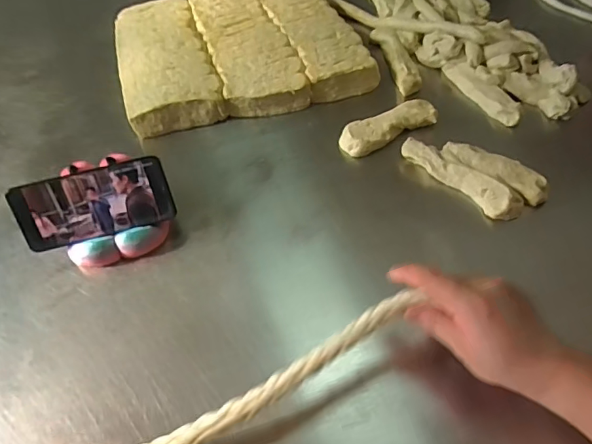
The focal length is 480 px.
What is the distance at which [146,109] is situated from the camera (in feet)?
2.211

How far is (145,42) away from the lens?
742 millimetres

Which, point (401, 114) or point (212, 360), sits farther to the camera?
point (401, 114)

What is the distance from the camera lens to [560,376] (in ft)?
1.189

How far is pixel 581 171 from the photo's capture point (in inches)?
57.35

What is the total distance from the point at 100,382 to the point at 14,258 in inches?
8.05

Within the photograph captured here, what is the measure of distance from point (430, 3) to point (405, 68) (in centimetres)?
17.2

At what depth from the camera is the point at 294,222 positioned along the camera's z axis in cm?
58.9

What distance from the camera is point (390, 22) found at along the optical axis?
2.572 ft

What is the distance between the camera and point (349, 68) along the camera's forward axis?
694mm

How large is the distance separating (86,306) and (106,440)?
15.1 cm

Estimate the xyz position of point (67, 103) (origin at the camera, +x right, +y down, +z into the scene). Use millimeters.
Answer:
(-338, -178, 749)

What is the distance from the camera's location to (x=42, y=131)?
0.716m

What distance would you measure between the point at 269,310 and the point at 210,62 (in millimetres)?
394

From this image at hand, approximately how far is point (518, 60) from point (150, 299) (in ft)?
1.995

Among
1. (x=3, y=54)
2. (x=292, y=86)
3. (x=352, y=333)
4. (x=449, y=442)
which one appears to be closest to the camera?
(x=352, y=333)

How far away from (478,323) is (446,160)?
0.907 ft

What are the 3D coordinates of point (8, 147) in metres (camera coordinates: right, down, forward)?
(-0.396, -0.104, 0.704)

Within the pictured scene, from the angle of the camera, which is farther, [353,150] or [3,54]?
[3,54]

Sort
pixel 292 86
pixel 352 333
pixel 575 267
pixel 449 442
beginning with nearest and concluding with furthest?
pixel 352 333
pixel 449 442
pixel 292 86
pixel 575 267

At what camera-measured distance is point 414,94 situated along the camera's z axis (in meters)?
0.718

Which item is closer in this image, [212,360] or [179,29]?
[212,360]

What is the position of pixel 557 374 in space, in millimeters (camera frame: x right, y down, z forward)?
(209, 122, 362)
